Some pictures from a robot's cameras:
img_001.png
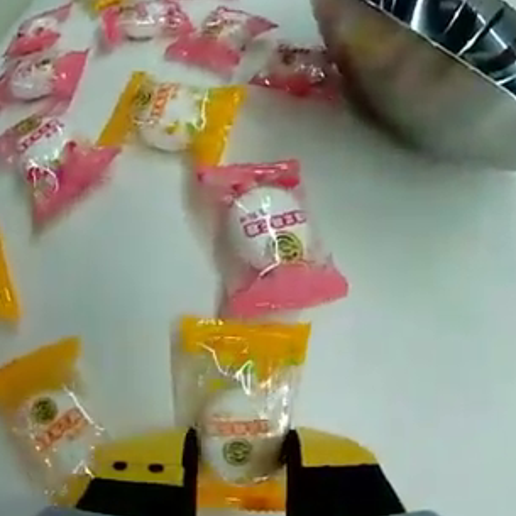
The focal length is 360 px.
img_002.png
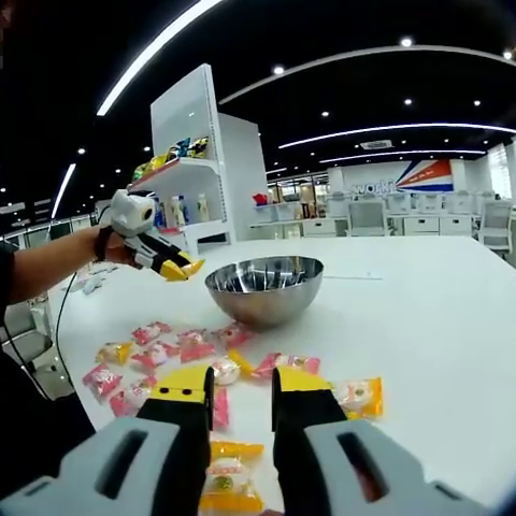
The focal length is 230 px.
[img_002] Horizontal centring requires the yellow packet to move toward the left.
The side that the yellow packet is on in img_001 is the left.
